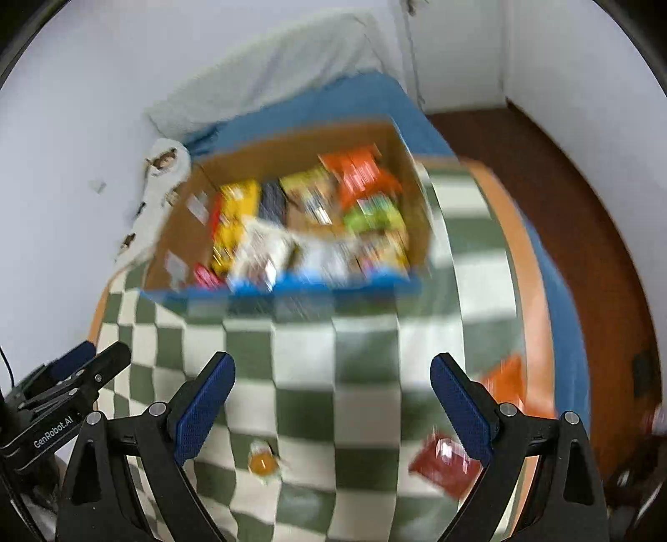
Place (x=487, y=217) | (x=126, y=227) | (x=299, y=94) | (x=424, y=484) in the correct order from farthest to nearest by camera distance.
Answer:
(x=299, y=94)
(x=126, y=227)
(x=487, y=217)
(x=424, y=484)

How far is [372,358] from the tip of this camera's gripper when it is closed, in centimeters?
17.2

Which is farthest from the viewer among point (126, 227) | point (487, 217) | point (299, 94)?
point (299, 94)

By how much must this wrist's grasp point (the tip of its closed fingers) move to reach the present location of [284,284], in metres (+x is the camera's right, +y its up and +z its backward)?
(-0.041, 0.034, -0.093)

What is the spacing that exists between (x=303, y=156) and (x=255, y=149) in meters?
0.077

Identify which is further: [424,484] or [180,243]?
[180,243]

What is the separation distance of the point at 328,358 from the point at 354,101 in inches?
48.44

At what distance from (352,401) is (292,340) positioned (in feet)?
0.346

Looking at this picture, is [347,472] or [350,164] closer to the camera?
[347,472]

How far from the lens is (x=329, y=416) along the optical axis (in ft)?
0.906

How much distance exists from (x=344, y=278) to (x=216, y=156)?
293 millimetres

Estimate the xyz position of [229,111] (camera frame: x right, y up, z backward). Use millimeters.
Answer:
(-643, 1076, -1294)

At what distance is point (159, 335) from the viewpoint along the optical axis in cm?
36.5

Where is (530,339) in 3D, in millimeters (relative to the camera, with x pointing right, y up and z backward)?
(242, -70, -237)

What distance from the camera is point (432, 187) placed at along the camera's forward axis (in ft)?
1.183

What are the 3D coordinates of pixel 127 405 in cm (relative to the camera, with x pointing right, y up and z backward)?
(-39.3, -24.2, -33.7)

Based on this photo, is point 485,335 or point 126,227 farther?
point 126,227

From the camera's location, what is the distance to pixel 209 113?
49.78 inches

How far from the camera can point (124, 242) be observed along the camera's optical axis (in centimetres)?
97.6

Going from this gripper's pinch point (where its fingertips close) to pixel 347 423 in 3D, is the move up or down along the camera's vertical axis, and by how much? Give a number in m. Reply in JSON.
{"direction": "down", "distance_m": 0.130}

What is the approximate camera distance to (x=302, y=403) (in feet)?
0.946

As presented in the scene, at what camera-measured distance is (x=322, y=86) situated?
1.200 meters

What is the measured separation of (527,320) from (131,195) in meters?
1.646

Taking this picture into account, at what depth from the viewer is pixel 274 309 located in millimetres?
283

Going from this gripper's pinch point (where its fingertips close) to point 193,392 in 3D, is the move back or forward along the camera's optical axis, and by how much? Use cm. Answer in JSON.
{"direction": "back", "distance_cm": 5.3}

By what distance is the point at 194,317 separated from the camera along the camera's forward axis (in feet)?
1.110

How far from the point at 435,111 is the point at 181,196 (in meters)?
1.964
